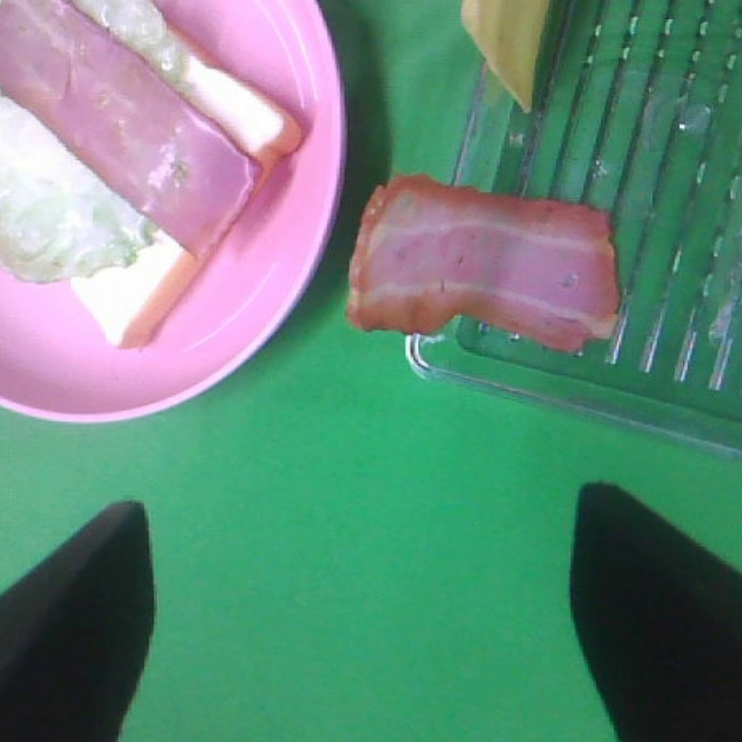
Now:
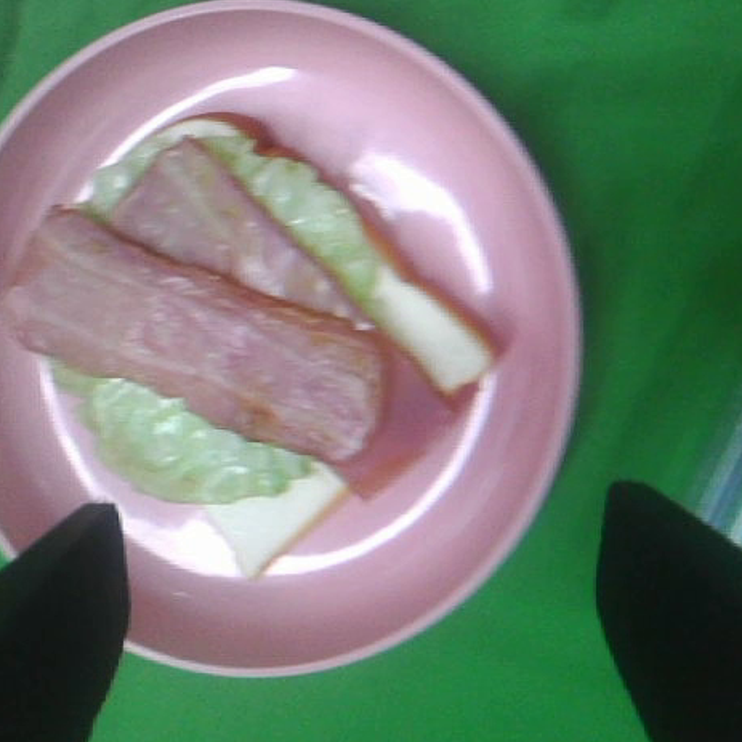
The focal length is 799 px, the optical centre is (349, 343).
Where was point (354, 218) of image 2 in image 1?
[160, 15]
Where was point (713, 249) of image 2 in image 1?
hidden
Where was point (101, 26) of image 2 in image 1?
out of view
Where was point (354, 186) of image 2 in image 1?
[175, 5]
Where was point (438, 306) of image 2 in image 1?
[238, 83]
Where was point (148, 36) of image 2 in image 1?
out of view
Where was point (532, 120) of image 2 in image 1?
out of view
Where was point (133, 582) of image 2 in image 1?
[25, 367]
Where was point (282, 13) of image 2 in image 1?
out of view
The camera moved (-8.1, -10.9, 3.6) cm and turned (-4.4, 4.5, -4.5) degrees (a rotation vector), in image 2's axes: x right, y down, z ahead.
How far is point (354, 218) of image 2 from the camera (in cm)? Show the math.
Same point in image 1: (160, 15)
Lens distortion: small
With the camera's turn undone = (160, 15) rotated by (4.4, -4.5, 4.5) degrees = (115, -85)
Parallax in y = -85 - 218 = -303 px
Pixels from centre = -85 - 343 = -428 px
Depth = (focal length × move down - pixels from centre × move ahead) / parallax = (799 × (-10.9) - (-428) × 3.6) / (-303) = (-8709.1 - (-1540.8)) / (-303) = -7168.3 / (-303) = 23.7 cm
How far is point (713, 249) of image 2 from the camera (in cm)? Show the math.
Same point in image 1: hidden, so can't triangulate
Depth ≈ 24.3 cm
